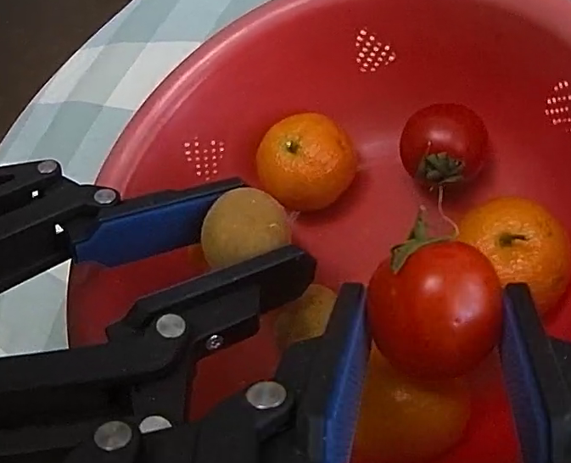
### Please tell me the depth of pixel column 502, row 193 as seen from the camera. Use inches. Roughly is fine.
7 in or so.

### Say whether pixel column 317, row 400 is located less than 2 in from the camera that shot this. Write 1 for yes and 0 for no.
0

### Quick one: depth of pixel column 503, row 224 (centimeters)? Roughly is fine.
Pixel column 503, row 224 sits about 14 cm away.

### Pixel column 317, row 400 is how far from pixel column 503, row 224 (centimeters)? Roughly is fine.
~8 cm

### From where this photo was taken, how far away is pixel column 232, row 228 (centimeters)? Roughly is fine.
Pixel column 232, row 228 sits about 15 cm away.

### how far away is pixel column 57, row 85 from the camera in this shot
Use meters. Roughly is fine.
Around 0.38 m.

